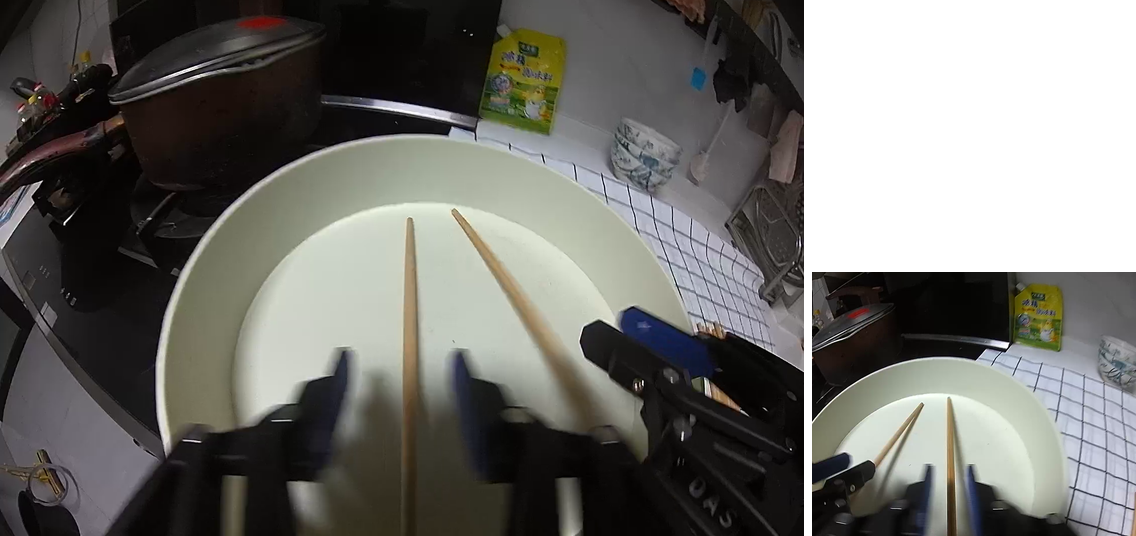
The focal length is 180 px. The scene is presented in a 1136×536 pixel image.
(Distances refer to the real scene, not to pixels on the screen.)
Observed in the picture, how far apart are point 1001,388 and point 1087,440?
151mm

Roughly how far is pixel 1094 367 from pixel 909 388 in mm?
428

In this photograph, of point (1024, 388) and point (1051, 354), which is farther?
point (1051, 354)

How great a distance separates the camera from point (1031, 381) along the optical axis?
314mm

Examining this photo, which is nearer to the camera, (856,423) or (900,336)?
(856,423)

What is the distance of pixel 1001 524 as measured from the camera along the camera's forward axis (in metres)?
0.065

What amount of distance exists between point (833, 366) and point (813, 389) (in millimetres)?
323

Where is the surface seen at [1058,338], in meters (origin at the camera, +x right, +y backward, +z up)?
(0.220, -0.403, 0.172)

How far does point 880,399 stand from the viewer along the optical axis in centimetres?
24.5

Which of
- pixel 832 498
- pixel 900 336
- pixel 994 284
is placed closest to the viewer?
pixel 832 498

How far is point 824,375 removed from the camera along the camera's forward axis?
0.248m

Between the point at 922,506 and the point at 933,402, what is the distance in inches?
7.29

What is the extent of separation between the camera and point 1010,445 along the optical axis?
19.5 cm

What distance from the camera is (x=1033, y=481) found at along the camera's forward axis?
161 mm

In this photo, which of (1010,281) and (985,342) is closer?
(1010,281)

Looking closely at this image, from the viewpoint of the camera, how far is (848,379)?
0.245 meters

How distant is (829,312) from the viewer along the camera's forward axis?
626mm

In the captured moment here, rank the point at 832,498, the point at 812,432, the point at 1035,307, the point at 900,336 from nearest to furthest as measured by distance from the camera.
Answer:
1. the point at 832,498
2. the point at 812,432
3. the point at 900,336
4. the point at 1035,307

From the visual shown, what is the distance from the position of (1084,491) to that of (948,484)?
0.164 meters

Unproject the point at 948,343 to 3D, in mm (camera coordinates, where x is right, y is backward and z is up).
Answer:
(-67, -480, 171)

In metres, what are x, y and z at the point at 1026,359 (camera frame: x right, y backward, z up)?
(0.112, -0.361, 0.096)

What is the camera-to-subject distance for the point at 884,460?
183mm

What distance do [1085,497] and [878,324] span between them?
37.5cm
